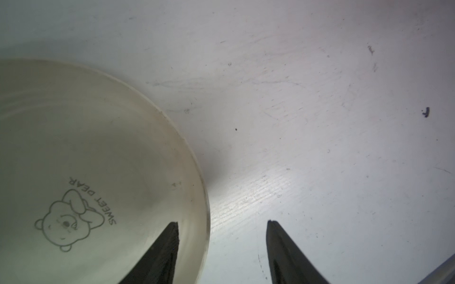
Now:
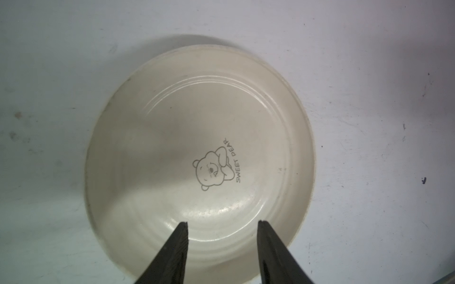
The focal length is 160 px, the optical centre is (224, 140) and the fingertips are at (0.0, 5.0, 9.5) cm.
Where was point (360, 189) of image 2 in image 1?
[319, 163]
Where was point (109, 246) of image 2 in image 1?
out of view
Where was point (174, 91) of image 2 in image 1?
out of view
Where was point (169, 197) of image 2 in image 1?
[19, 276]
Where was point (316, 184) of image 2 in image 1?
[243, 181]
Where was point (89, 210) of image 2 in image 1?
out of view
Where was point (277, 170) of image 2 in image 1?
[170, 187]
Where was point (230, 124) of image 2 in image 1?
[71, 157]
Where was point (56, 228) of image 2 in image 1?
out of view
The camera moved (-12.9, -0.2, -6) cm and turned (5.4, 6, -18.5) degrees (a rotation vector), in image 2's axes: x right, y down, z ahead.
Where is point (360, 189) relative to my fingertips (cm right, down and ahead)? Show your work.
In image 1: (319, 163)
Lens distortion: small
With the camera's turn undone = (319, 163) rotated by (-5.4, -6, 18.5) degrees = (286, 203)
Parallax in x = 286 − 360 = -74 px
Pixels from centre = 286 − 224 = 62 px
Depth = (focal length × move right − pixels from centre × move ahead) / parallax = (160 × (-12.9) − 62 × (-6)) / (-74) = (-2064 − (-372)) / (-74) = -1692 / (-74) = 22.9 cm
Right of the camera ≈ 19.5 cm
Down from the camera ≈ 6.7 cm
From the fingertips = (right, down, depth) − fingertips = (19.5, 6.7, 22.9) − (0.0, 5.0, 9.5) = (19.5, 1.7, 13.4) cm
Would the fingertips close on that exact spot? no
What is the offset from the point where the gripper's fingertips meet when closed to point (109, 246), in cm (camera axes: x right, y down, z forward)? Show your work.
In image 1: out of view, so can't triangulate
Depth ≈ 12.4 cm
Right of the camera ≈ -9.0 cm
Down from the camera ≈ 7.8 cm
From the fingertips = (right, down, depth) − fingertips = (-9.0, 7.8, 12.4) − (0.0, 5.0, 9.5) = (-9.0, 2.8, 2.9) cm
Would the fingertips close on that exact spot? no
